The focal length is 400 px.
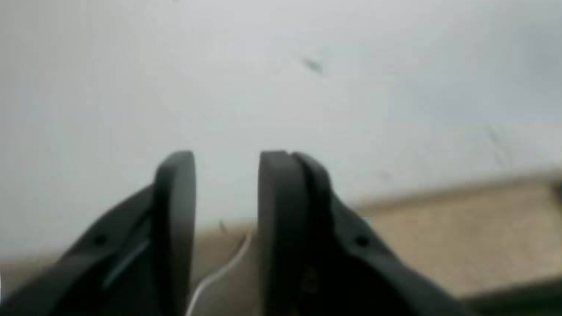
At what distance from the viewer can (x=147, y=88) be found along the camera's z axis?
0.857 feet

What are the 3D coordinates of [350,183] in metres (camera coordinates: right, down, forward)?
(0.038, 0.015, 0.230)

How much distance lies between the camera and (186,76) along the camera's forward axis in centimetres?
26.5

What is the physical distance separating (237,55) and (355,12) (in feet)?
0.273

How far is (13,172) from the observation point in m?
0.238

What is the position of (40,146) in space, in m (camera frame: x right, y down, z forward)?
(-0.155, -0.008, 0.245)

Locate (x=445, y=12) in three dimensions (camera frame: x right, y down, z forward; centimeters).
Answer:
(10.4, -9.2, 28.3)

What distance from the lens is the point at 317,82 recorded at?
259 millimetres

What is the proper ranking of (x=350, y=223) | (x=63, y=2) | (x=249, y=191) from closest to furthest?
(x=350, y=223)
(x=249, y=191)
(x=63, y=2)

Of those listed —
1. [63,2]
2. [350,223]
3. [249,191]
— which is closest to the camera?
[350,223]

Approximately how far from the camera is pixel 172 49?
0.275 meters

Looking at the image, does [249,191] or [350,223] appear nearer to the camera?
[350,223]

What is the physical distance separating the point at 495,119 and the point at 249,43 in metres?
0.156

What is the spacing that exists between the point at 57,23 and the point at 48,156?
110 millimetres

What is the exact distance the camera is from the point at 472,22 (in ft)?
0.913

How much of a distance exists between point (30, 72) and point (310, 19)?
196 mm

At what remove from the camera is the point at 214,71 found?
26.6 centimetres

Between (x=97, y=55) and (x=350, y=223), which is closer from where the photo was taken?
(x=350, y=223)

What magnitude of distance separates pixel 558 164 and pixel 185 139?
20.9 cm

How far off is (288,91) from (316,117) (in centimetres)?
2.5

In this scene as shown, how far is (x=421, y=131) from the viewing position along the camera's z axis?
245 mm

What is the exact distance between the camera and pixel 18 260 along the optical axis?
21.1cm
